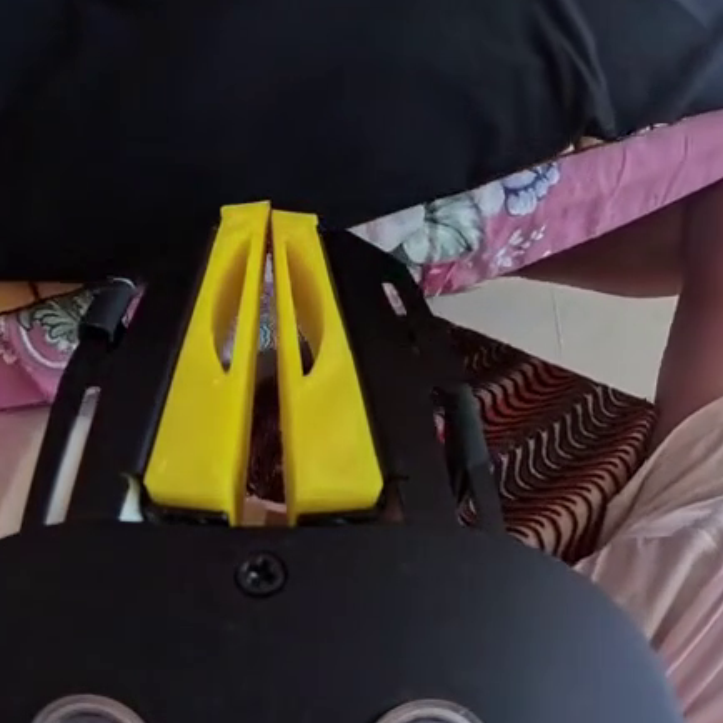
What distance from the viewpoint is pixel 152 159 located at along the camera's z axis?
0.150 meters

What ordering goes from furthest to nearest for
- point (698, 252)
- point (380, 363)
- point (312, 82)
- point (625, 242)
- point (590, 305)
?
point (590, 305)
point (625, 242)
point (698, 252)
point (312, 82)
point (380, 363)

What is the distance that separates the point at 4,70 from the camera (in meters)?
0.117

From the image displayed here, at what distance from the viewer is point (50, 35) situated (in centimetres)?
11.9

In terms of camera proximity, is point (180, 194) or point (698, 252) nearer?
point (180, 194)

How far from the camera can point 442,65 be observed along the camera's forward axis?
0.180m

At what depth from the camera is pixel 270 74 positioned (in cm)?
15.3

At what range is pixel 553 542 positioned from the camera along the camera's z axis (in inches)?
12.39

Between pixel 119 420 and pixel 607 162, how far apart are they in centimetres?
28.6

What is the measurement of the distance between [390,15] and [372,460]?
184mm

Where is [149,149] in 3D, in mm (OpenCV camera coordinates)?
(-79, -76, 148)

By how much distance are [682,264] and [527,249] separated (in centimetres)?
28.6

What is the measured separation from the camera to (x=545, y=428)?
15.47 inches

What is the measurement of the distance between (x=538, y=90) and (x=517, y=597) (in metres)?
0.227

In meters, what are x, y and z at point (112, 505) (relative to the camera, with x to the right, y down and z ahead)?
(-0.034, 0.023, 0.062)

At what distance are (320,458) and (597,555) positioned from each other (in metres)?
0.286

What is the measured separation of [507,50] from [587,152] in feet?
0.264

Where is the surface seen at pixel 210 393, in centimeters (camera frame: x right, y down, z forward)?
(-2.5, 0.6, 7.7)

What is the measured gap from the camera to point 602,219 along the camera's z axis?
0.928ft

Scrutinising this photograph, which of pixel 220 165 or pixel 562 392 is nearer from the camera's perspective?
pixel 220 165

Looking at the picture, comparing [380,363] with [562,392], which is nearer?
[380,363]

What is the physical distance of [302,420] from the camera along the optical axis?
3.05 inches

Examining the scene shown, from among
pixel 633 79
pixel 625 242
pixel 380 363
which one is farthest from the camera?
pixel 625 242
